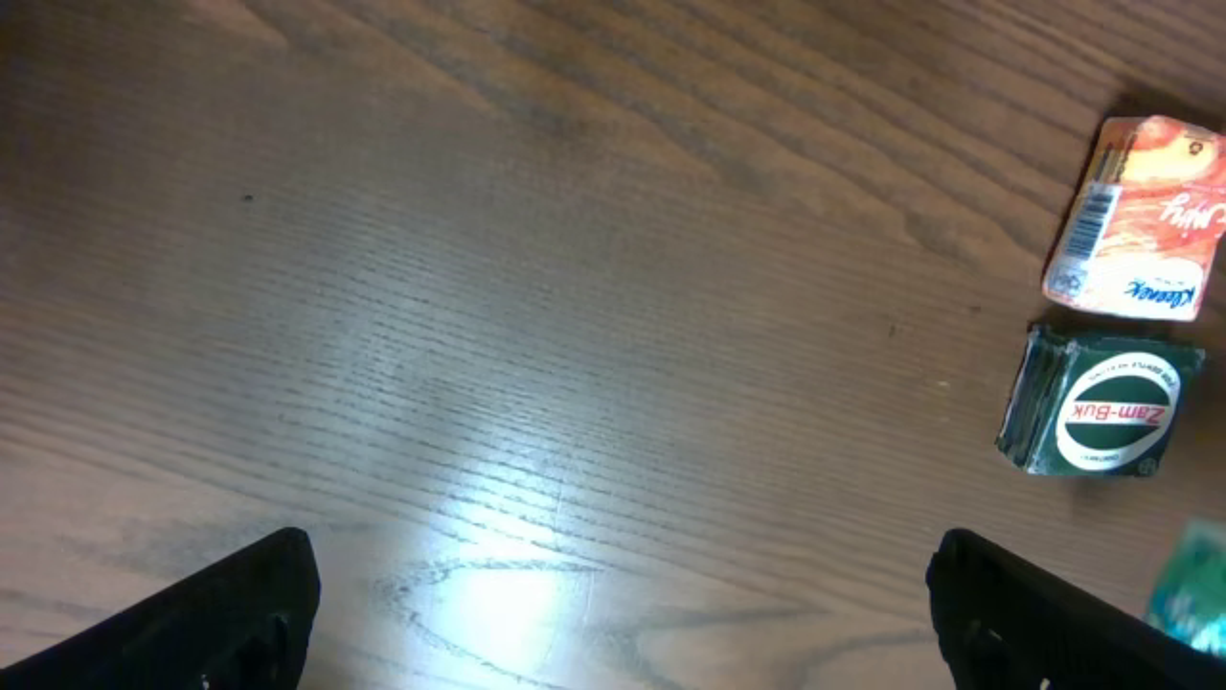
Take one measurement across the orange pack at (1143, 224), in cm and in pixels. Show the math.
Physical span ≈ 7.3 cm
Endpoints: (1114, 314), (1177, 121)
Span in pixels = √((1177 - 1114)² + (314 - 121)²) = 203 px
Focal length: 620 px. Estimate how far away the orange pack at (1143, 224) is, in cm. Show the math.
Distance from the camera = focal length × physical span / span in pixels = 620 × 7.3 / 203 = 22.3 cm
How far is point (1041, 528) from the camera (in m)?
0.31
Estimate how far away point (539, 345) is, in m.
0.26
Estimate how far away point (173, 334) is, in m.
0.24
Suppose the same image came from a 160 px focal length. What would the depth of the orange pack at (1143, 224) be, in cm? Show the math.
Distance from the camera = focal length × physical span / span in pixels = 160 × 7.3 / 203 = 5.8 cm
